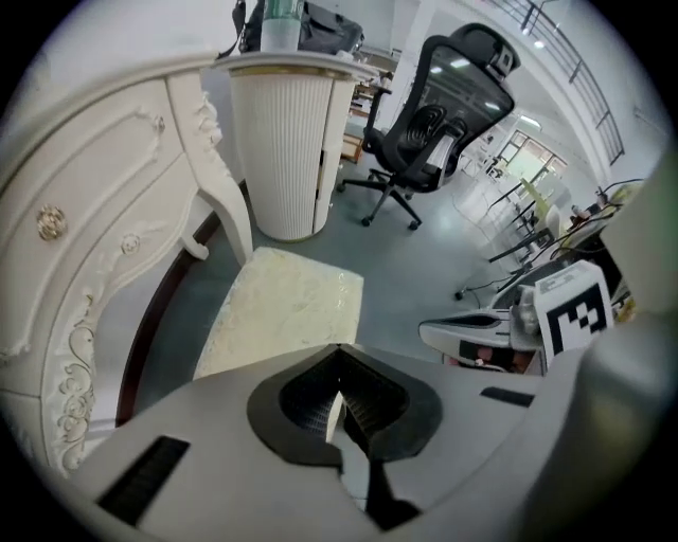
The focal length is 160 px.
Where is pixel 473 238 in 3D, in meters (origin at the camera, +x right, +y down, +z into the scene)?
(1.312, -0.306, 1.288)

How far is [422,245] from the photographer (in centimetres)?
105.4

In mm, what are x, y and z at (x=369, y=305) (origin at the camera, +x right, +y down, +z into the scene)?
(150, 175, 772)

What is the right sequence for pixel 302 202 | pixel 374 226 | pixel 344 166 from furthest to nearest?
pixel 344 166 → pixel 374 226 → pixel 302 202

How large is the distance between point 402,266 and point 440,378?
930 millimetres

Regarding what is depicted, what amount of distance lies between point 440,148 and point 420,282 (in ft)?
2.372

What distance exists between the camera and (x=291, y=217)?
690mm

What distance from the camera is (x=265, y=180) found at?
0.520 metres

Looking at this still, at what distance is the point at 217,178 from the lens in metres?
0.251

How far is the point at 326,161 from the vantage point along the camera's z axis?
0.521 metres

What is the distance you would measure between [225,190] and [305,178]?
335 mm

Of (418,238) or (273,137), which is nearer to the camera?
(273,137)

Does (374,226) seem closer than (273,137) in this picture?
No

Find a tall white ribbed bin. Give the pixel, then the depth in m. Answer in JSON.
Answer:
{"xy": [281, 147], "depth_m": 0.413}

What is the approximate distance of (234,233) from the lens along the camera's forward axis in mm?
385

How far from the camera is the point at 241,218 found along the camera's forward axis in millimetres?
363

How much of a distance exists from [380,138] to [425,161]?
291mm

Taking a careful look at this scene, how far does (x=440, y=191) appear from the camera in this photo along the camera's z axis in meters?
1.581

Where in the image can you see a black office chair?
(434, 107)
